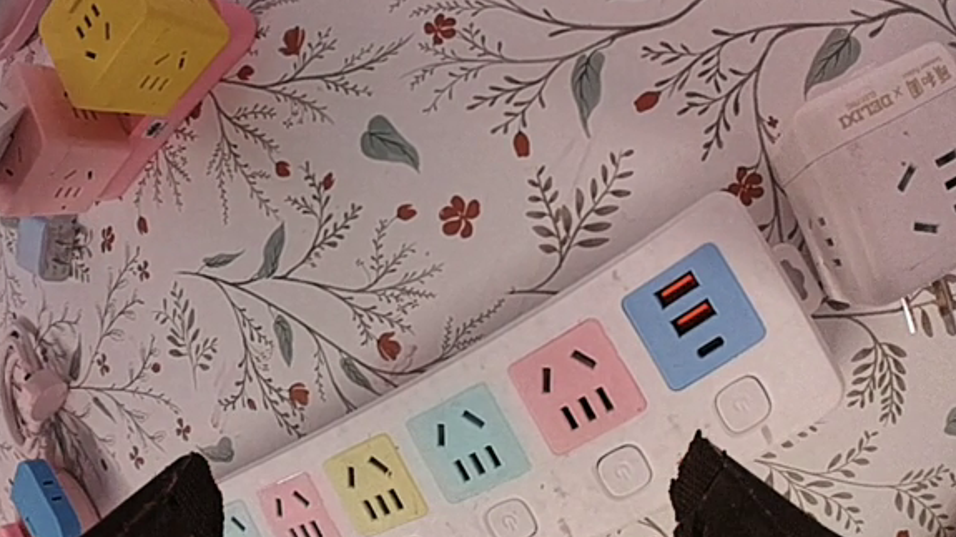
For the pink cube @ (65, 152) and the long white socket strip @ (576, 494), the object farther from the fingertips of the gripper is the pink cube.
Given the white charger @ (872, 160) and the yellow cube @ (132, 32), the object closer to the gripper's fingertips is the white charger.
